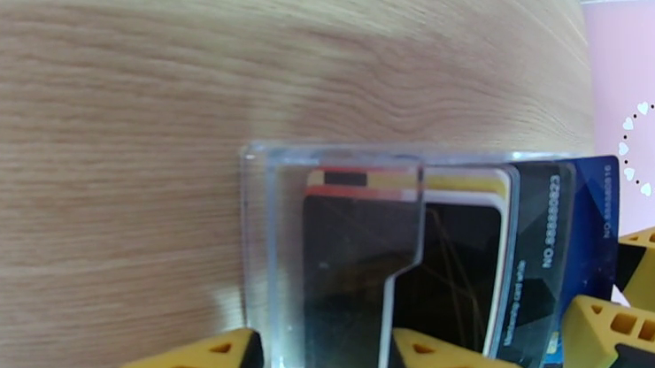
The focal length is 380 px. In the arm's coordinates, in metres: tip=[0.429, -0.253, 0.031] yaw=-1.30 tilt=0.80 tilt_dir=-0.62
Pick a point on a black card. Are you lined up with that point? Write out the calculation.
Black card: pixel (537, 249)
Where the gripper would land if lowered vertically: (291, 326)
Gap right in the picture ≈ 0.052 m
Gap up in the picture ≈ 0.023 m
Picture right, in the arm's axes = (cos(yaw), sin(yaw)) = (cos(-1.30), sin(-1.30)) = (0.267, -0.964)
Picture up, in the arm's axes = (-sin(yaw), cos(yaw)) = (0.964, 0.267)
Move = gap right × picture right + gap up × picture up = 0.052 × (0.267, -0.964) + 0.023 × (0.964, 0.267) = (0.036, -0.044) m
Target = tip + move = (0.429, -0.253) + (0.036, -0.044) = (0.465, -0.297) m
Distance to move = √(0.036² + (-0.044)²) = 0.057 m
Lined up (within 0.02 m)? 0.057 ≥ 0.02, so no
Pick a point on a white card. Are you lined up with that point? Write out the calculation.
White card: pixel (495, 256)
Where the gripper would land if lowered vertically: (291, 326)
Gap right in the picture ≈ 0.032 m
Gap up in the picture ≈ 0.024 m
Picture right, in the arm's axes = (cos(yaw), sin(yaw)) = (cos(-1.30), sin(-1.30)) = (0.267, -0.964)
Picture up, in the arm's axes = (-sin(yaw), cos(yaw)) = (0.964, 0.267)
Move = gap right × picture right + gap up × picture up = 0.032 × (0.267, -0.964) + 0.024 × (0.964, 0.267) = (0.032, -0.024) m
Target = tip + move = (0.429, -0.253) + (0.032, -0.024) = (0.461, -0.277) m
Distance to move = √(0.032² + (-0.024)²) = 0.040 m
Lined up (within 0.02 m)? 0.040 ≥ 0.02, so no
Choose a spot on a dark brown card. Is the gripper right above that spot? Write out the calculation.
Dark brown card: pixel (347, 282)
Where the gripper would land if lowered vertically: (291, 326)
Gap right in the picture ≈ 0.009 m
Gap up in the picture ≈ 0.016 m
Picture right, in the arm's axes = (cos(yaw), sin(yaw)) = (cos(-1.30), sin(-1.30)) = (0.267, -0.964)
Picture up, in the arm's axes = (-sin(yaw), cos(yaw)) = (0.964, 0.267)
Move = gap right × picture right + gap up × picture up = 0.009 × (0.267, -0.964) + 0.016 × (0.964, 0.267) = (0.018, -0.004) m
Target = tip + move = (0.429, -0.253) + (0.018, -0.004) = (0.447, -0.257) m
Distance to move = √(0.018² + (-0.004)²) = 0.018 m
Lined up (within 0.02 m)? 0.018 < 0.02, so yes
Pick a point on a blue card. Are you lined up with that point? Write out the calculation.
Blue card: pixel (591, 231)
Where the gripper would land if lowered vertically: (291, 326)
Gap right in the picture ≈ 0.088 m
Gap up in the picture ≈ 0.022 m
Picture right, in the arm's axes = (cos(yaw), sin(yaw)) = (cos(-1.30), sin(-1.30)) = (0.267, -0.964)
Picture up, in the arm's axes = (-sin(yaw), cos(yaw)) = (0.964, 0.267)
Move = gap right × picture right + gap up × picture up = 0.088 × (0.267, -0.964) + 0.022 × (0.964, 0.267) = (0.045, -0.079) m
Target = tip + move = (0.429, -0.253) + (0.045, -0.079) = (0.474, -0.332) m
Distance to move = √(0.045² + (-0.079)²) = 0.091 m
Lined up (within 0.02 m)? 0.091 ≥ 0.02, so no
